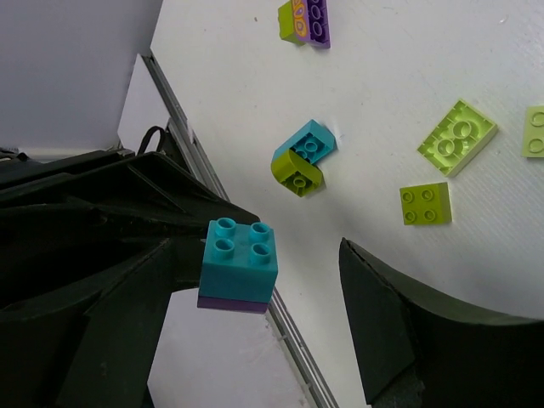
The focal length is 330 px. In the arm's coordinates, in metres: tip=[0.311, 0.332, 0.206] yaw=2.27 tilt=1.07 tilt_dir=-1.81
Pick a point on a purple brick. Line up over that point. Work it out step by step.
Purple brick: pixel (205, 302)
Where the gripper would land: (258, 245)
Gap right in the image ~ -0.013 m
Gap up in the image ~ -0.025 m
Image right, in the arm's axes = (cos(yaw), sin(yaw)) = (cos(2.27), sin(2.27)) = (-0.644, 0.765)
Image up, in the arm's axes = (-sin(yaw), cos(yaw)) = (-0.765, -0.644)
Move = gap right * image right + gap up * image up = -0.013 * (-0.644, 0.765) + (-0.025) * (-0.765, -0.644) = (0.027, 0.006) m
Goal = tip + move = (0.311, 0.332) + (0.027, 0.006) = (0.338, 0.338) m
Length of the move = sqrt(0.027**2 + 0.006**2) = 0.028 m
Already lined up (within 0.02 m)? 0.028 >= 0.02, so no
